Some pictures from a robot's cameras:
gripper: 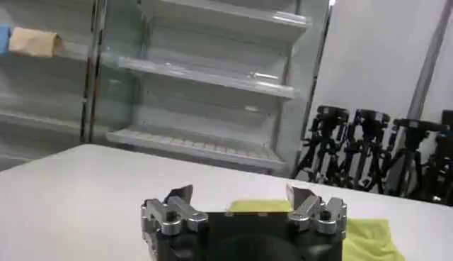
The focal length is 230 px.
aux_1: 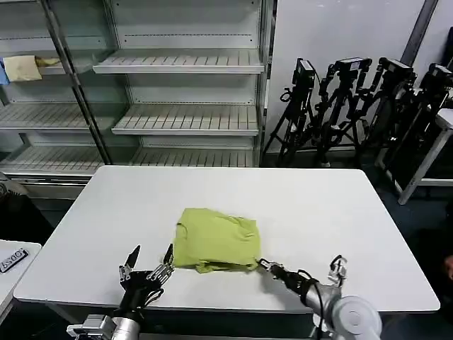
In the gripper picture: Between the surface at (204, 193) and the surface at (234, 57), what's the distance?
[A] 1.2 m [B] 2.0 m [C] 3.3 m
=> [A]
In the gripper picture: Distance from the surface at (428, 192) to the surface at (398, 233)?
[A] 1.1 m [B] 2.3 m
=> [A]
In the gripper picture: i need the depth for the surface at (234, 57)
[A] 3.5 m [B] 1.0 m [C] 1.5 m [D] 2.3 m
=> [C]
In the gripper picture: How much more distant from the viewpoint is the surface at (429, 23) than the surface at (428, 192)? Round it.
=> 0.4 m
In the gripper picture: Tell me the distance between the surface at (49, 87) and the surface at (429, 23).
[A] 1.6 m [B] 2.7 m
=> [B]
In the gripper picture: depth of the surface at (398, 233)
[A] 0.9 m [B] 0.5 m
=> [B]
